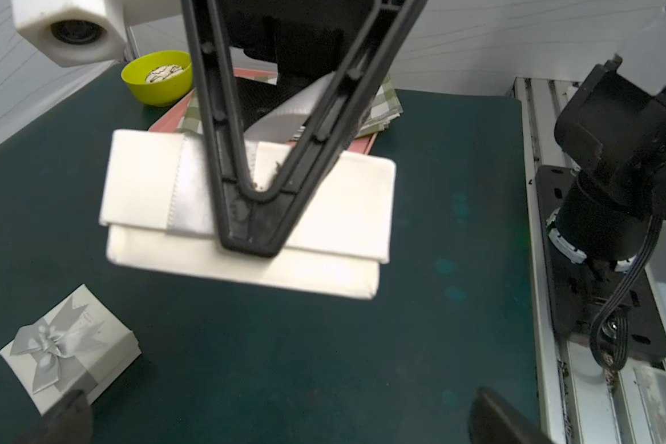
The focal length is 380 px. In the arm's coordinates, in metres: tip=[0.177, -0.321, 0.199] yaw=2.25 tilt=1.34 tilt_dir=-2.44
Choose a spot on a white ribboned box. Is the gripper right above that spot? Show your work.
White ribboned box: at (330, 222)
Where the gripper would land: below the image
Offset right in the image ≈ 0.015 m
Offset up in the image ≈ 0.029 m
Image right, in the arm's axes = (cos(yaw), sin(yaw)) = (cos(2.25), sin(2.25)) = (-0.628, 0.778)
Image up, in the arm's axes = (-sin(yaw), cos(yaw)) = (-0.778, -0.628)
Move = offset right × image right + offset up × image up = 0.015 × (-0.628, 0.778) + 0.029 × (-0.778, -0.628) = (-0.032, -0.007) m
Target = tip + move = (0.177, -0.321) + (-0.032, -0.007) = (0.145, -0.328) m
Distance to move = √((-0.032)² + (-0.007)²) = 0.033 m
Lined up (within 0.02 m)? 0.033 ≥ 0.02, so no
